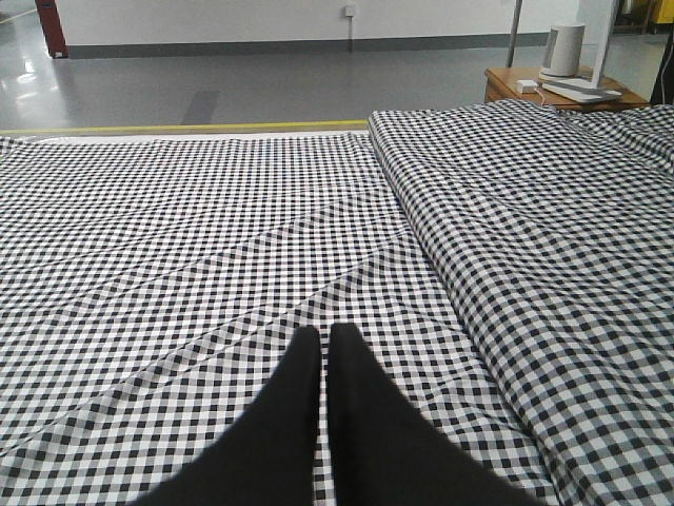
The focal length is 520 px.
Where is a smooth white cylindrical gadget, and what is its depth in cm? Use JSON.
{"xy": [565, 39], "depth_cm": 180.3}
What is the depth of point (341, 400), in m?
0.091
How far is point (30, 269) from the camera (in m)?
0.921
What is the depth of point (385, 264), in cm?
90.2
